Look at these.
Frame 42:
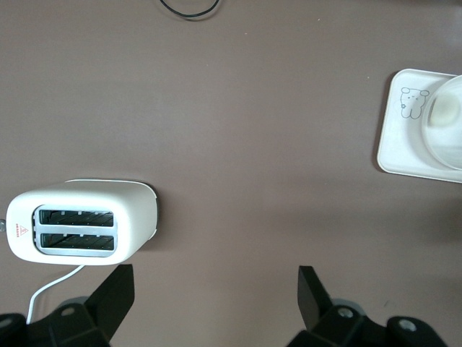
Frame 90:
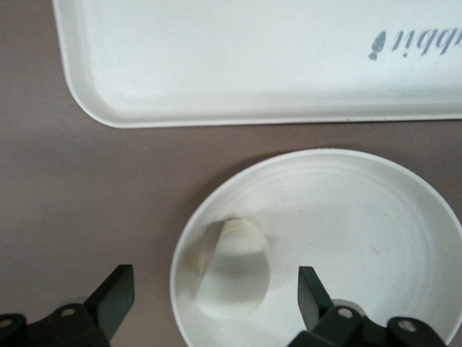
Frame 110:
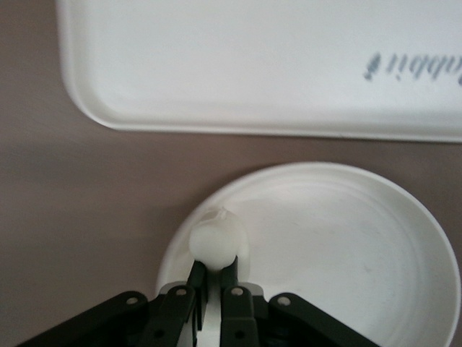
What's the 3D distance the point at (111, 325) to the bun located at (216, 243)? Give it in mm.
58
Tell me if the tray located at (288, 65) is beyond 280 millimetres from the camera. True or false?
False
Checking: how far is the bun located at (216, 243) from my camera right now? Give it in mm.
141
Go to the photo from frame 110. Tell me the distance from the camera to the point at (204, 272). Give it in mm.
140
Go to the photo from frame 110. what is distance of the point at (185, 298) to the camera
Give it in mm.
114
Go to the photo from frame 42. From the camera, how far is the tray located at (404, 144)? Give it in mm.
606
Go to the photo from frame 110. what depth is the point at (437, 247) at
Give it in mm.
183
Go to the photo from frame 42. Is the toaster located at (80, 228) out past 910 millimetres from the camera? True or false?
False
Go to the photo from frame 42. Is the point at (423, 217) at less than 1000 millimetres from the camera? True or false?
True
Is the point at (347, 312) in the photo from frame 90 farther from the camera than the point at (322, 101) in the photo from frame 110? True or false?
False
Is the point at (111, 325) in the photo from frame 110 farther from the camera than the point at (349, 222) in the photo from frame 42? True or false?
False
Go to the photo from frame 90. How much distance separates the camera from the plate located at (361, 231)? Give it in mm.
201
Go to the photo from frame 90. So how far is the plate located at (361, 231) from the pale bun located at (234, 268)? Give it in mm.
95
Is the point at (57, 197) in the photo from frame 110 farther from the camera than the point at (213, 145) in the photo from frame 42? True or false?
False
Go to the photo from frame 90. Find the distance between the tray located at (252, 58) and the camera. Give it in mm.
174
